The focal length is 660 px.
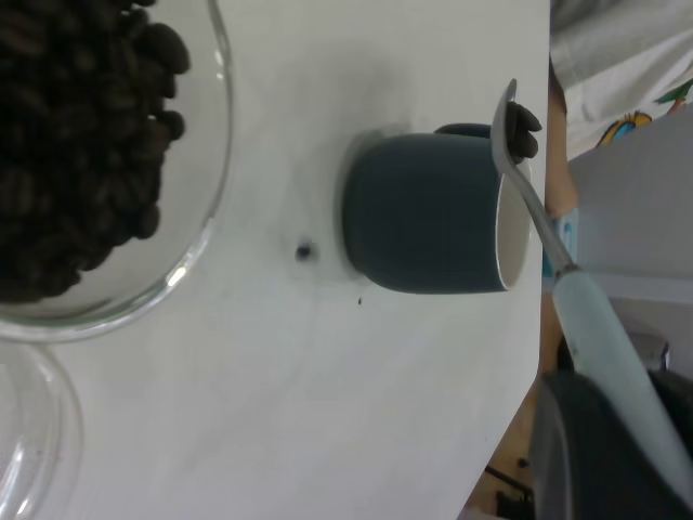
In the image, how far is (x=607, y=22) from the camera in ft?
3.586

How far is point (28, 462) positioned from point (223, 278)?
106 mm

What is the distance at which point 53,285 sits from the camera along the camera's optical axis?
126 millimetres

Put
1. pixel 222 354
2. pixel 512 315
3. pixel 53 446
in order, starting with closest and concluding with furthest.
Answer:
pixel 53 446 < pixel 222 354 < pixel 512 315

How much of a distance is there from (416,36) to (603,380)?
389 millimetres

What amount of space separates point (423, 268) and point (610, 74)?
3.008 ft

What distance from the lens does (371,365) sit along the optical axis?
1.407 ft

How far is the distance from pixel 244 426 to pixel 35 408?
115 millimetres

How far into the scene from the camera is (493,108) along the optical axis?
624mm

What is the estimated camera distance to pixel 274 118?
12.29 inches

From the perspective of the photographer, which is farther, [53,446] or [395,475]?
[395,475]

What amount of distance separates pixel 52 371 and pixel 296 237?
0.146 m

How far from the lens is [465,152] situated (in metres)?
0.354

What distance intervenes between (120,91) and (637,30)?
1117 mm

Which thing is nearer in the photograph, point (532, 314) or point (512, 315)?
point (512, 315)

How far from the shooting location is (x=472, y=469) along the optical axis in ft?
2.181

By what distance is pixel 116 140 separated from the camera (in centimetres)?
14.0

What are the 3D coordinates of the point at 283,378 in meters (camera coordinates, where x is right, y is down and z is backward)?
(-0.036, 0.056, -0.336)

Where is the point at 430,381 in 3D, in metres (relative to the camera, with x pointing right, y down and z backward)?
(0.061, 0.092, -0.532)

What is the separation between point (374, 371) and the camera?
433 millimetres

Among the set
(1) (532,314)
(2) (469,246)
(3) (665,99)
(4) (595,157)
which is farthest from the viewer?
(4) (595,157)

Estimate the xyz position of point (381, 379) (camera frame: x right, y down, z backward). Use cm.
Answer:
(1.9, 7.5, -44.5)
